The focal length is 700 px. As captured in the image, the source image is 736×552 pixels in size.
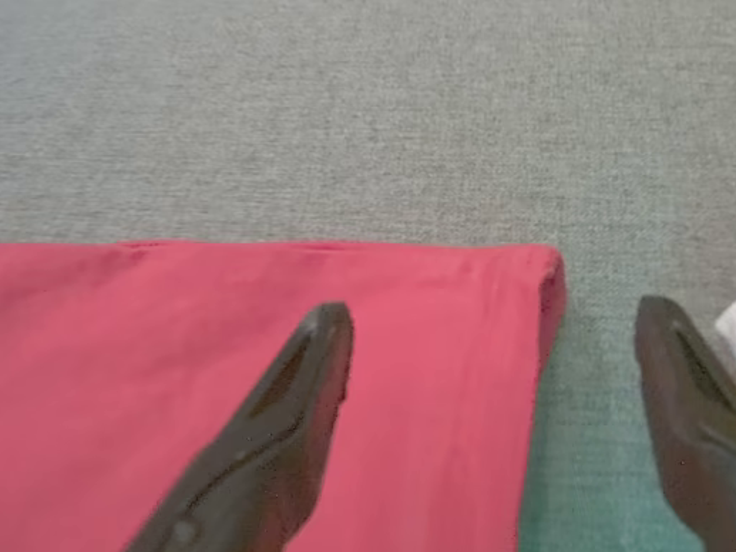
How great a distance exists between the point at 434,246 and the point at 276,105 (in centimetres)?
6.9

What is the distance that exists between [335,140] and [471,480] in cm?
9.9

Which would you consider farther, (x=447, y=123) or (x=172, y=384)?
(x=447, y=123)

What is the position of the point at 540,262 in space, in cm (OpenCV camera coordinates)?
(3.7, -0.3, 14.8)

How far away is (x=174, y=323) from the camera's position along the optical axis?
0.161 meters

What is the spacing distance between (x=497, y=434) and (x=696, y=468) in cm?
5.9

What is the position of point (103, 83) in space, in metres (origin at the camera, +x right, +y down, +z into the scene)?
(-0.078, -0.058, 0.224)

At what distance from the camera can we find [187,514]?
0.075 metres

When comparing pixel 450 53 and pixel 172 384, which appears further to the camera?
pixel 450 53

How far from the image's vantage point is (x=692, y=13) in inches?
7.46

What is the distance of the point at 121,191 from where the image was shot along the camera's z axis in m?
0.196

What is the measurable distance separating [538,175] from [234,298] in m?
0.077

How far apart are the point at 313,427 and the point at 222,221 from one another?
0.334ft

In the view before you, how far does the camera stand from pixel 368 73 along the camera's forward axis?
0.659 ft

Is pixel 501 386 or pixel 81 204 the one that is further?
pixel 81 204

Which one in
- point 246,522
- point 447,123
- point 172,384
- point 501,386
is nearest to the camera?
point 246,522

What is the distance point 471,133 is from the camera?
0.588 ft

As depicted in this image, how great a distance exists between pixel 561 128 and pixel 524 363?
6.9cm

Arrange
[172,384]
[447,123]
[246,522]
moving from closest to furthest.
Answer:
[246,522] → [172,384] → [447,123]

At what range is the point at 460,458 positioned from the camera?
0.431ft

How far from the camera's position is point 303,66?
0.687ft

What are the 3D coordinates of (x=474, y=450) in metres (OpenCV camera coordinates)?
(0.020, 0.033, 0.131)

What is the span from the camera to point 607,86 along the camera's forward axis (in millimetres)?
179
